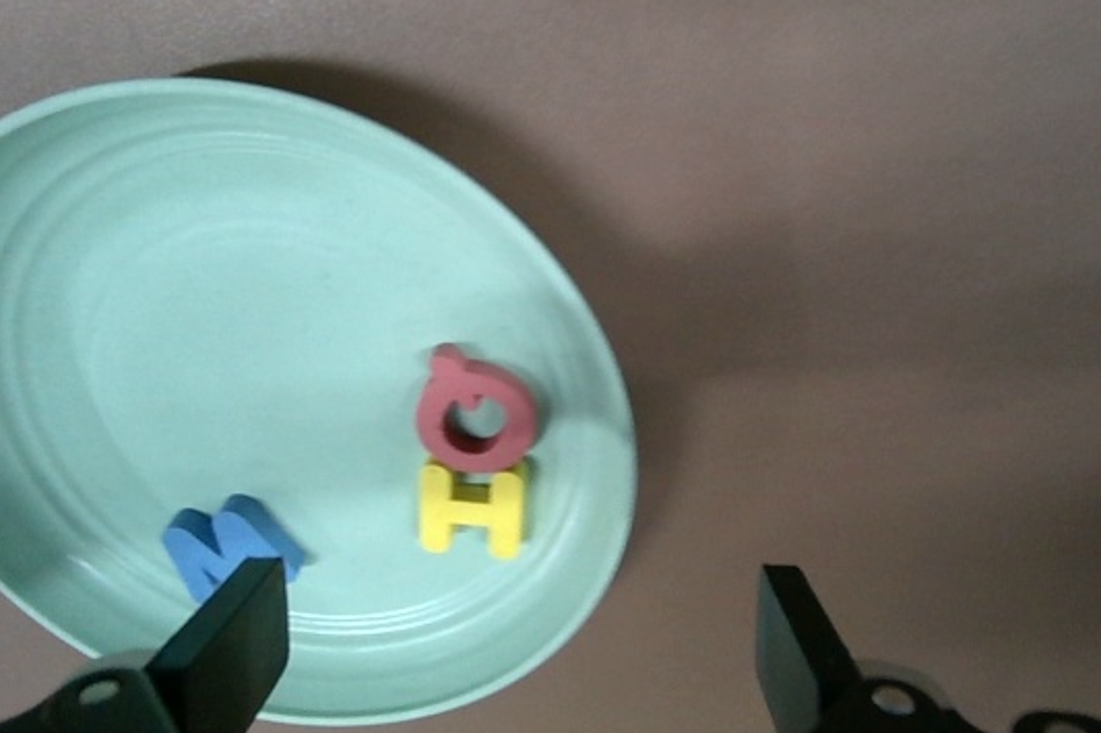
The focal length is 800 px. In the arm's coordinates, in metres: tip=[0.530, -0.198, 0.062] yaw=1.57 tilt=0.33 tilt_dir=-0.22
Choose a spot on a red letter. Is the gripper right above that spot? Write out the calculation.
Red letter: pixel (469, 407)
Going straight down, the gripper lands at: (552, 437)
Gap right in the picture ≈ -0.021 m
Gap up in the picture ≈ 0.011 m
Picture right, in the arm's axes = (cos(yaw), sin(yaw)) = (cos(1.57), sin(1.57)) = (0.001, 1.000)
Picture up, in the arm's axes = (-sin(yaw), cos(yaw)) = (-1.000, 0.001)
Move = gap right × picture right + gap up × picture up = -0.021 × (0.001, 1.000) + 0.011 × (-1.000, 0.001) = (-0.011, -0.021) m
Target = tip + move = (0.530, -0.198) + (-0.011, -0.021) = (0.519, -0.219) m
Length of the move = √((-0.011)² + (-0.021)²) = 0.024 m
Lined up (within 0.02 m)? 0.024 ≥ 0.02, so no
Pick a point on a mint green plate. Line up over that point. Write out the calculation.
Mint green plate: pixel (217, 314)
Going straight down, the gripper lands at: (552, 437)
Gap right in the picture ≈ -0.091 m
Gap up in the picture ≈ 0.034 m
Picture right, in the arm's axes = (cos(yaw), sin(yaw)) = (cos(1.57), sin(1.57)) = (0.001, 1.000)
Picture up, in the arm's axes = (-sin(yaw), cos(yaw)) = (-1.000, 0.001)
Move = gap right × picture right + gap up × picture up = -0.091 × (0.001, 1.000) + 0.034 × (-1.000, 0.001) = (-0.034, -0.091) m
Target = tip + move = (0.530, -0.198) + (-0.034, -0.091) = (0.496, -0.289) m
Length of the move = √((-0.034)² + (-0.091)²) = 0.097 m
Lined up already (within 0.02 m)? 0.097 ≥ 0.02, so no
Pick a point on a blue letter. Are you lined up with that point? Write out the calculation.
Blue letter: pixel (228, 544)
Going straight down, the gripper lands at: (552, 437)
Gap right in the picture ≈ -0.100 m
Gap up in the picture ≈ -0.039 m
Picture right, in the arm's axes = (cos(yaw), sin(yaw)) = (cos(1.57), sin(1.57)) = (0.001, 1.000)
Picture up, in the arm's axes = (-sin(yaw), cos(yaw)) = (-1.000, 0.001)
Move = gap right × picture right + gap up × picture up = -0.100 × (0.001, 1.000) + (-0.039) × (-1.000, 0.001) = (0.039, -0.100) m
Target = tip + move = (0.530, -0.198) + (0.039, -0.100) = (0.569, -0.298) m
Length of the move = √(0.039² + (-0.100)²) = 0.107 m
Lined up (within 0.02 m)? 0.107 ≥ 0.02, so no
